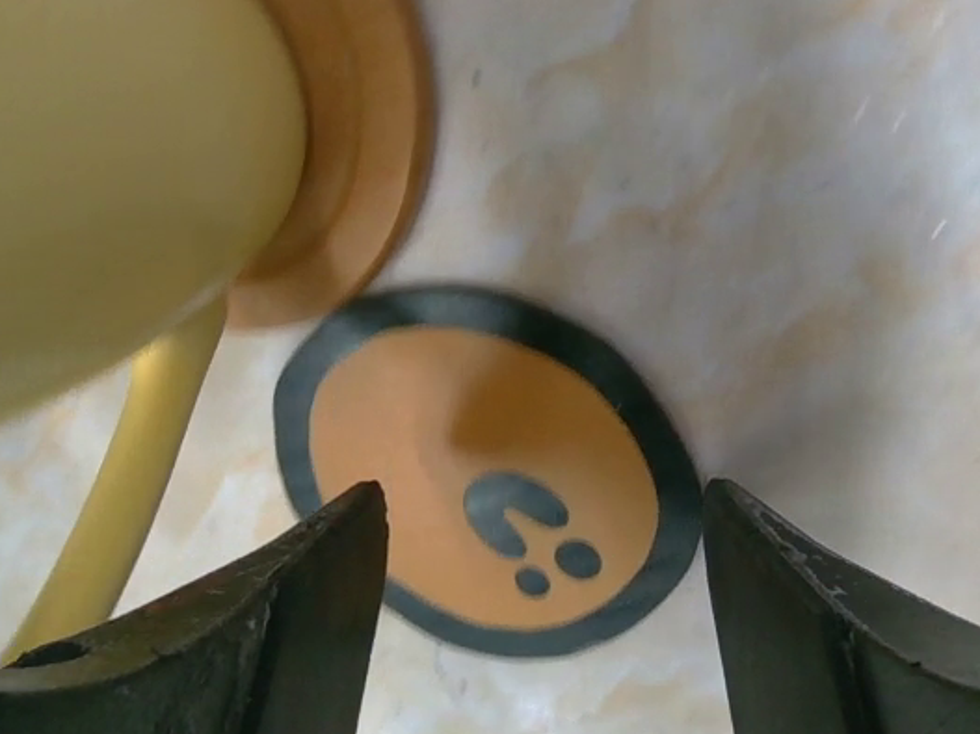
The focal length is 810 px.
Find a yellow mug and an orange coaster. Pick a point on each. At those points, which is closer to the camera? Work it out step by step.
Yellow mug: pixel (49, 173), depth ≈ 8.6 cm
Orange coaster: pixel (454, 396), depth ≈ 15.7 cm
Depths: 8.6 < 15.7
Answer: yellow mug
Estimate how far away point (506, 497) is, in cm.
16.1
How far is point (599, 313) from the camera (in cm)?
14.5
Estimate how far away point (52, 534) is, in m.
0.212
